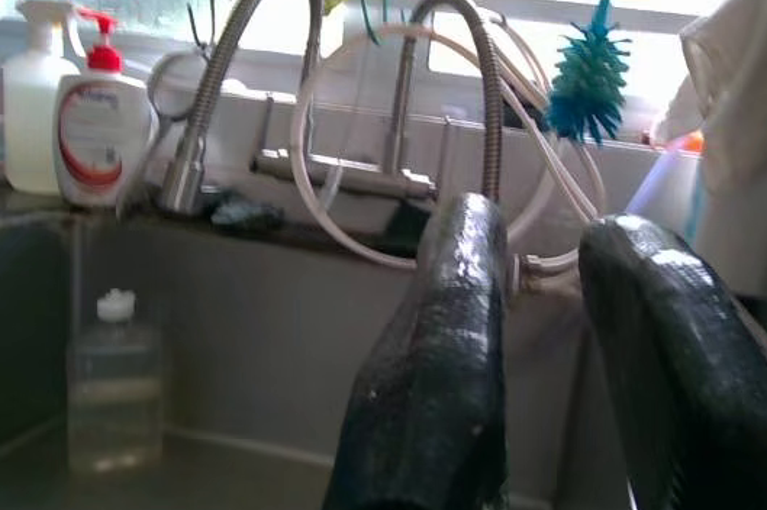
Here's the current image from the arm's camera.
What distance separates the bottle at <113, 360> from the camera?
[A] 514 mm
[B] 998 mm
A
